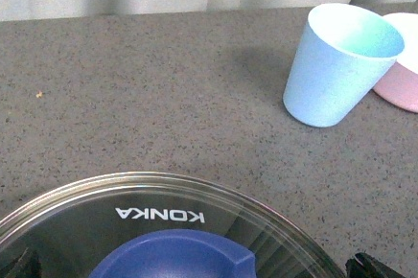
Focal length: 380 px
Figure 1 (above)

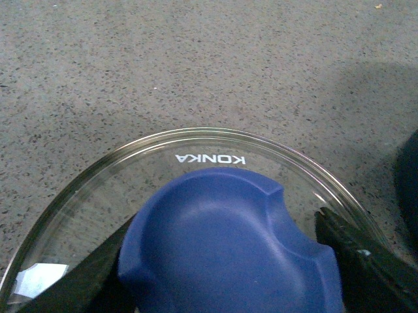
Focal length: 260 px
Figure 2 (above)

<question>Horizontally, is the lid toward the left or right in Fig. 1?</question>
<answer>left</answer>
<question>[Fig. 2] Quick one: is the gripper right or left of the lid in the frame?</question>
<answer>right</answer>
